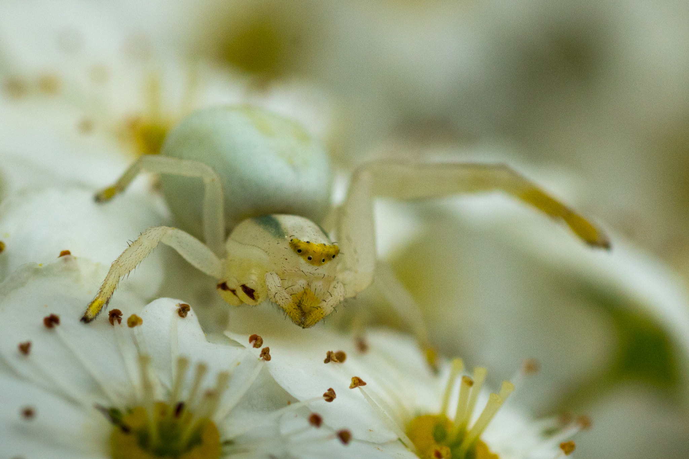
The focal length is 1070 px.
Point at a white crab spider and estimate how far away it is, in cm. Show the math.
Location: (289, 213)
Edge pixels: (98, 197), (603, 234)
Apparent size = √((603 − 98)² + (234 − 197)²) = 506 px
Real size ≈ 1.6 cm
Depth = focal length × real size ÷ apparent size = 1070 × 1.6 ÷ 506 = 3.4 cm
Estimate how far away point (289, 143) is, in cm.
3.5
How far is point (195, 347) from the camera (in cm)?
3.0
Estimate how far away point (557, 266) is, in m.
0.046
